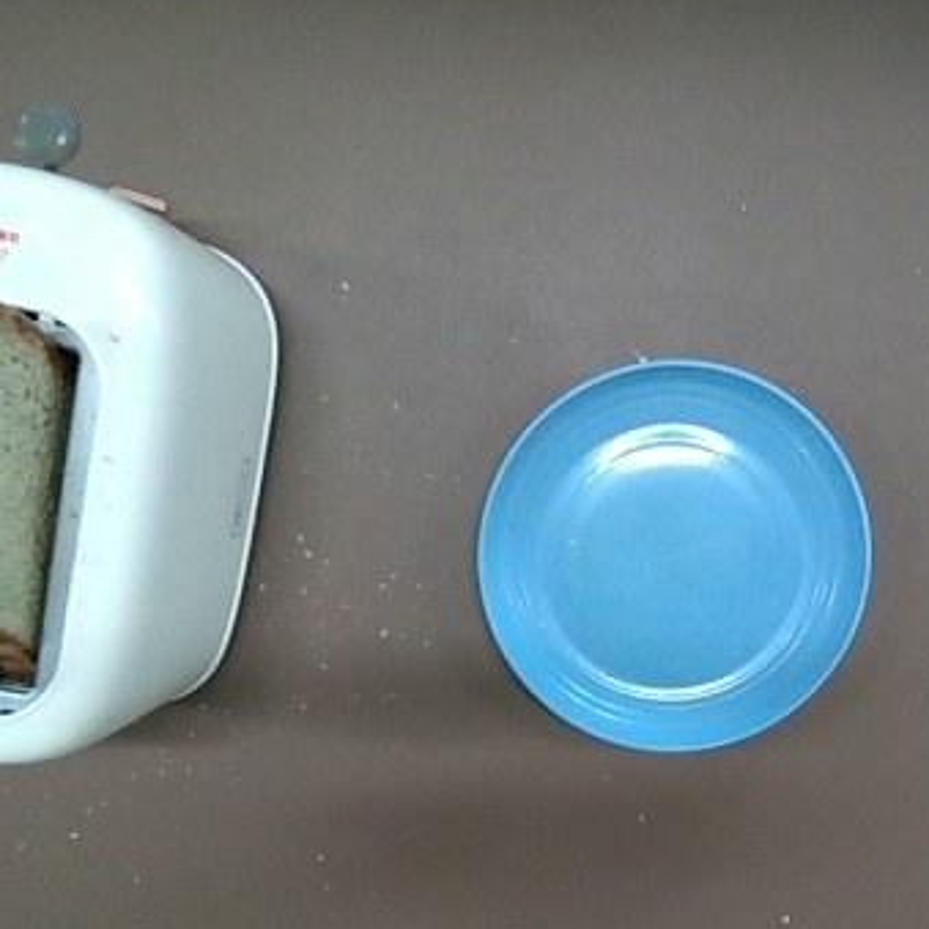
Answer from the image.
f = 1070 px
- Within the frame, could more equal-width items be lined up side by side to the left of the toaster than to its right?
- no
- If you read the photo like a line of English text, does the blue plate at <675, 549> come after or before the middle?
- after
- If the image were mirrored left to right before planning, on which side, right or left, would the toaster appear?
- right
